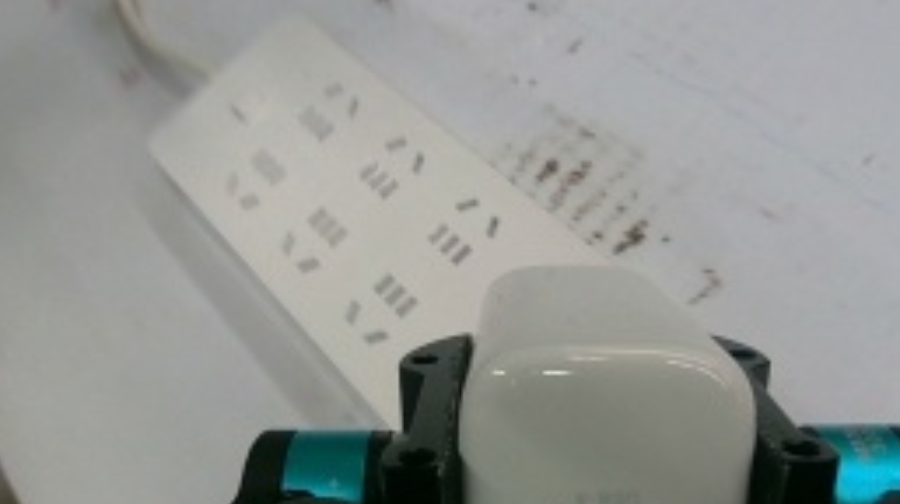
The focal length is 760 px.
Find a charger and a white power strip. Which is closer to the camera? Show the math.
Charger: at (607, 400), depth ≈ 7.4 cm
White power strip: at (376, 222), depth ≈ 26.9 cm
Depths: 7.4 < 26.9
Closer: charger
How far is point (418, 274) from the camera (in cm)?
25.6
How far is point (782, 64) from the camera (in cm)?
28.4
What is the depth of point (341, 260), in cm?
26.6
